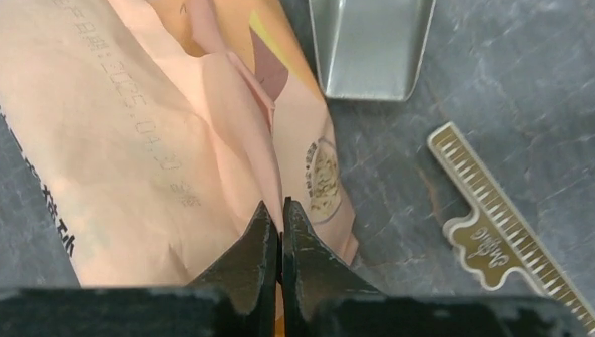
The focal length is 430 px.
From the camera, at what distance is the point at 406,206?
0.290m

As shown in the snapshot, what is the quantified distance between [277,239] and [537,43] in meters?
0.220

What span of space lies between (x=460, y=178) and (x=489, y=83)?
0.059m

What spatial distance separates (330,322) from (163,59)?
16.6cm

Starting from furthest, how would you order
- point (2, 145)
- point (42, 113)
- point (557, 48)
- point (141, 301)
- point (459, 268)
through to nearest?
1. point (2, 145)
2. point (459, 268)
3. point (557, 48)
4. point (42, 113)
5. point (141, 301)

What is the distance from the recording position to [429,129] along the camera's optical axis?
0.278m

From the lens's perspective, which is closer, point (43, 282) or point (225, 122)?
point (225, 122)

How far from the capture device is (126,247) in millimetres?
139

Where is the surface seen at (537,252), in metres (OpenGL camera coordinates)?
(0.144, -0.050, -0.264)

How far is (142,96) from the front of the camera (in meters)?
0.164

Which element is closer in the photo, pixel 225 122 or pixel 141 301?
pixel 141 301

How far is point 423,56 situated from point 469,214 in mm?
104

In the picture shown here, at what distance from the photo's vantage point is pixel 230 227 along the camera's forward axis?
156mm

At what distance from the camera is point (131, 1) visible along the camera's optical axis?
19.0 cm

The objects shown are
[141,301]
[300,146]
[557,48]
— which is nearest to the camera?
[141,301]

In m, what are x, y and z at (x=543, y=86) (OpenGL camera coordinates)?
(0.143, 0.048, -0.252)

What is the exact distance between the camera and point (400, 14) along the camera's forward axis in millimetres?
263

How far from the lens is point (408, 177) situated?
28.6 centimetres

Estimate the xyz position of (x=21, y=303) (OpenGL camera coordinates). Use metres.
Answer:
(-0.022, -0.011, -0.034)

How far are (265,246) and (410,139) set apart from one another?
0.658 ft

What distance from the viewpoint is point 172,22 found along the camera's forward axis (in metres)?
0.215

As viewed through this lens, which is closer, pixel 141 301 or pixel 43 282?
pixel 141 301

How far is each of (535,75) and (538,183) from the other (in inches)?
2.52
